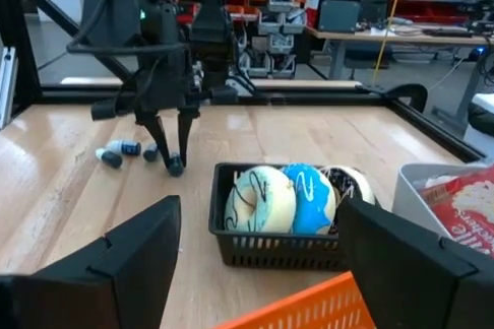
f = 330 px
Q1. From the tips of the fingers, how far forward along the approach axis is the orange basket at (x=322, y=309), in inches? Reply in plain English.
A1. The approach depth from the fingertips to the orange basket at (x=322, y=309) is about 2.7 inches.

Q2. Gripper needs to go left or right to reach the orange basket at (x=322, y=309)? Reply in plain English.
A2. Horizontally, the orange basket at (x=322, y=309) is offset from the gripper to the right.

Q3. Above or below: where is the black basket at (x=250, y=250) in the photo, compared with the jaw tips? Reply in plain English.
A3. In the photo, the black basket at (x=250, y=250) is below the jaw tips.

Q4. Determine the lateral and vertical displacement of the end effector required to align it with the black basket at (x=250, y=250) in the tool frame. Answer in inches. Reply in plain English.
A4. Aligning the claw with the black basket at (x=250, y=250) in the end effector's frame takes 0.3 inches right and 4.4 inches down.

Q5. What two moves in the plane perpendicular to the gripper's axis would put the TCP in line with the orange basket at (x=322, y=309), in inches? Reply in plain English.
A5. The sideways and vertical offset from the gripper's axis to the orange basket at (x=322, y=309) is 2.0 inches right and 4.5 inches down.

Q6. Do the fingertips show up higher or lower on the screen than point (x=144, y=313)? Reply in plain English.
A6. In the image, the fingertips appear higher than point (x=144, y=313).

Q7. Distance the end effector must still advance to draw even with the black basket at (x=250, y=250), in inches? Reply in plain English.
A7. Along where the gripper points, the separation between its tips and the black basket at (x=250, y=250) is 5.0 inches.

